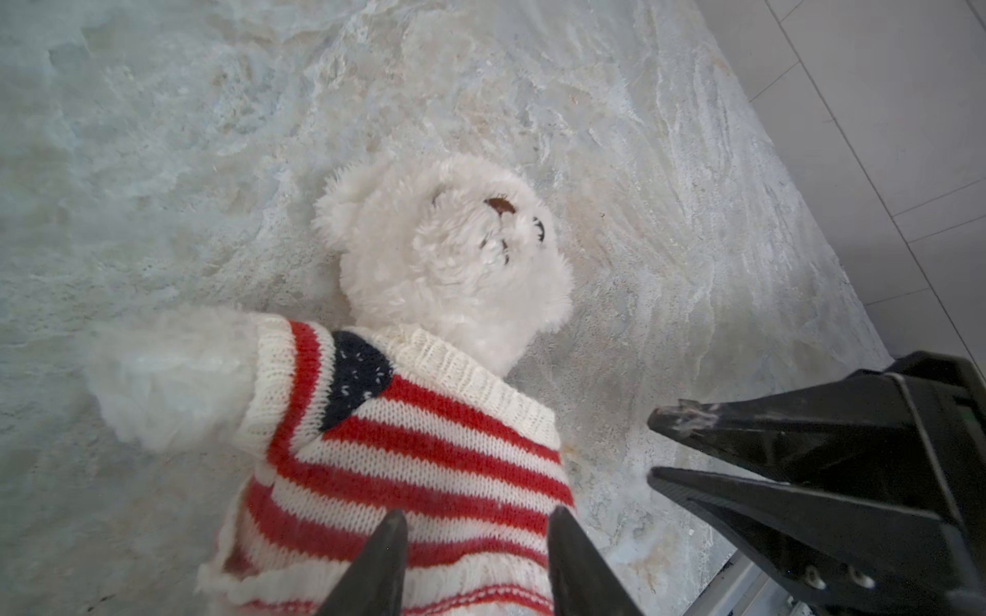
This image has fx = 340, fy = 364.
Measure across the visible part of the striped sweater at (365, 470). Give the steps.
True size ≈ 13.0 cm
Edge pixels: (256, 462), (567, 486)
Size in the image = √((567 − 256)² + (486 − 462)²) = 312 px
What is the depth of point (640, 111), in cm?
39.1
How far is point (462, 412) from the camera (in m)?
0.138
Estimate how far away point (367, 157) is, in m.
0.250
